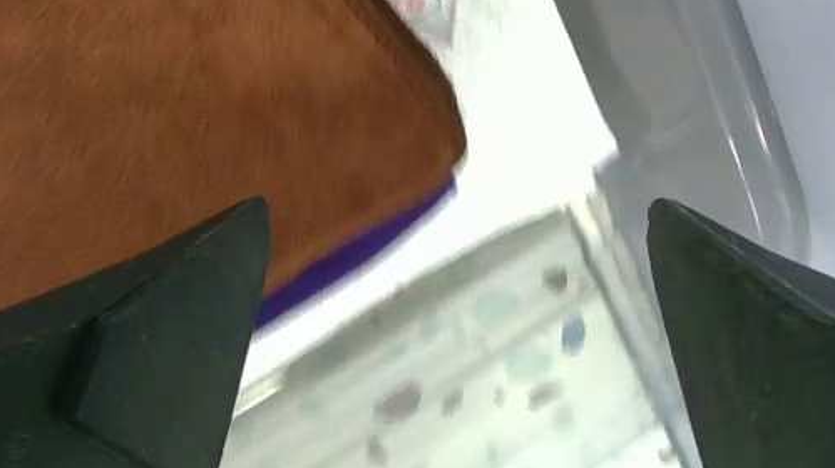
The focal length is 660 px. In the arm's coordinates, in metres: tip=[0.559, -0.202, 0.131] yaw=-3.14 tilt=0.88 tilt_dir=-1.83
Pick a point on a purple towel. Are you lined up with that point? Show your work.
Purple towel: pixel (358, 253)
Where the gripper would land, going straight down: (411, 193)
Gap right in the picture ≈ -0.012 m
Gap up in the picture ≈ -0.022 m
Picture right, in the arm's axes = (cos(yaw), sin(yaw)) = (cos(-3.14), sin(-3.14)) = (-1.000, -0.002)
Picture up, in the arm's axes = (-sin(yaw), cos(yaw)) = (0.002, -1.000)
Move = gap right · picture right + gap up · picture up = -0.012 · (-1.000, -0.002) + (-0.022) · (0.002, -1.000) = (0.012, 0.022) m
Target = tip + move = (0.559, -0.202) + (0.012, 0.022) = (0.571, -0.180) m
Distance to move = √(0.012² + 0.022²) = 0.025 m
Lined up (within 0.02 m)? 0.025 ≥ 0.02, so no
